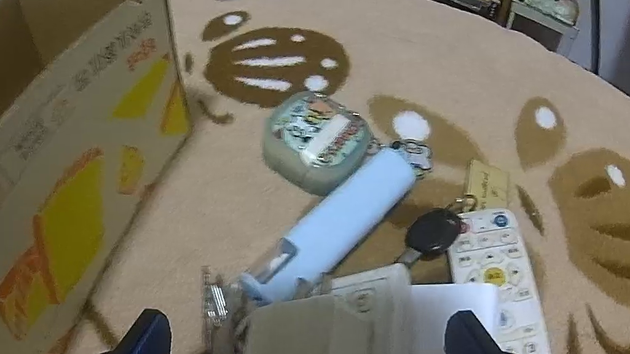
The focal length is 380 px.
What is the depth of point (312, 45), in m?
0.30
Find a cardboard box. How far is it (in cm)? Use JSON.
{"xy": [20, 196], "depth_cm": 11.2}
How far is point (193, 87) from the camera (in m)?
0.27
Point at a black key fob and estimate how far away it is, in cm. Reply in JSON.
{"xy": [434, 234], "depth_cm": 19.2}
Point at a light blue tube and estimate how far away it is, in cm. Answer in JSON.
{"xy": [346, 214], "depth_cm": 18.4}
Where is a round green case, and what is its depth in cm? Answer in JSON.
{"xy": [318, 141], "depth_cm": 20.3}
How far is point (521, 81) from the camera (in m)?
0.29
